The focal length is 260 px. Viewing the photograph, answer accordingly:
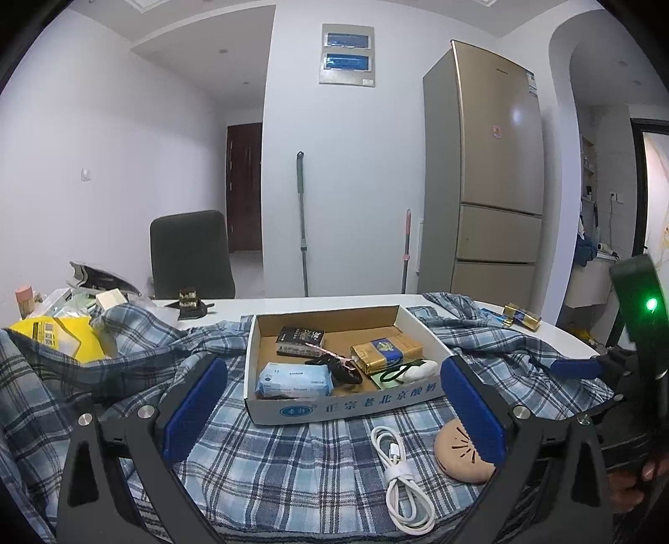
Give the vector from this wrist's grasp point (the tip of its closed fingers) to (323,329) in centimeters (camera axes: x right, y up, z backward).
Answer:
(-1.6, -4.1, -27.7)

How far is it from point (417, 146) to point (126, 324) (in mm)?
1564

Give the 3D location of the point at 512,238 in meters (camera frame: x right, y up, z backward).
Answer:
(0.843, 0.207, -0.988)

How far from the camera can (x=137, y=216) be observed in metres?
1.715

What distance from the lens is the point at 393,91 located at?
3.921ft

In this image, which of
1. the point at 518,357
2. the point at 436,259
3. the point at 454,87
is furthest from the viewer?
the point at 436,259

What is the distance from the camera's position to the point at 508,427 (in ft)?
0.184

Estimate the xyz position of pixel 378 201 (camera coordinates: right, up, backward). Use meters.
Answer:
(0.254, 0.466, -1.421)

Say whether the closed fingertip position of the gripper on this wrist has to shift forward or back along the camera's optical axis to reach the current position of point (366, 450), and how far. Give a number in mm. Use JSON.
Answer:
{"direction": "forward", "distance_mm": 75}

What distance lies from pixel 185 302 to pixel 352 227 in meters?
1.135

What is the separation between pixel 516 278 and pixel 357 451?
1244mm

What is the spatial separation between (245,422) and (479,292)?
1.157m

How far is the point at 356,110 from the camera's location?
124.1 cm

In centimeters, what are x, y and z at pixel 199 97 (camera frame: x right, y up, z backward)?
(-173.6, 237.4, -232.8)

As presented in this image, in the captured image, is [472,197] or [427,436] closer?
[427,436]

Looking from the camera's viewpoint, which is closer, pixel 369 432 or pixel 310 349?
pixel 369 432

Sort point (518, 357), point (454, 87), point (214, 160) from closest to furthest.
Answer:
point (518, 357) → point (454, 87) → point (214, 160)

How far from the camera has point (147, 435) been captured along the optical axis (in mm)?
49

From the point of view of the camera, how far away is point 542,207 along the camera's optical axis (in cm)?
93.8

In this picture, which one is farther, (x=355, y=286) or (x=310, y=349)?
(x=355, y=286)

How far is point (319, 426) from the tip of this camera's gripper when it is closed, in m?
0.154

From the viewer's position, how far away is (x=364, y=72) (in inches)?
45.31

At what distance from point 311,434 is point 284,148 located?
4.727 ft

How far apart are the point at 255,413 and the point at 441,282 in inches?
46.51

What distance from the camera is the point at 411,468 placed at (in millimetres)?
178

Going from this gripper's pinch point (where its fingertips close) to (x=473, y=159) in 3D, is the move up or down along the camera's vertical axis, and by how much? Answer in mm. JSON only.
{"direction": "up", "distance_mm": 553}

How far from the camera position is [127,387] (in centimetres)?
20.4
